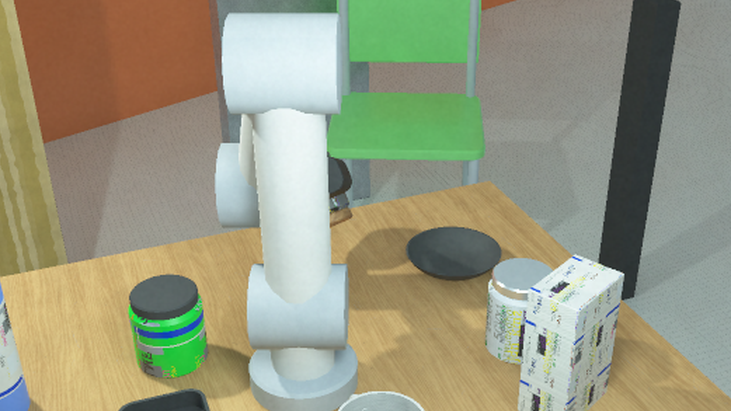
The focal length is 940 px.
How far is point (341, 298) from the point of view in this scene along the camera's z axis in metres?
1.028

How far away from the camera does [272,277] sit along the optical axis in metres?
1.021

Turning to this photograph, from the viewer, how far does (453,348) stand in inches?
46.70

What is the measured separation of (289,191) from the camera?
95.9cm

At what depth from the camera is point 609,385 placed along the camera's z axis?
111.9cm

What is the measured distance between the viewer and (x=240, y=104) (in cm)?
90.8

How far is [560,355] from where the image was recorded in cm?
100.4

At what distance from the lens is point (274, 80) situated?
2.913 ft

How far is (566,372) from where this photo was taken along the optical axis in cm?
100.7
